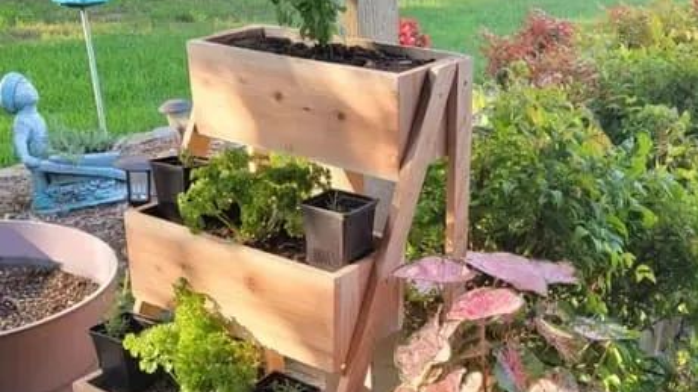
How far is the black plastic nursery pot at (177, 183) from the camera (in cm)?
165.1
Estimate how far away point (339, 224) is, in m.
1.446
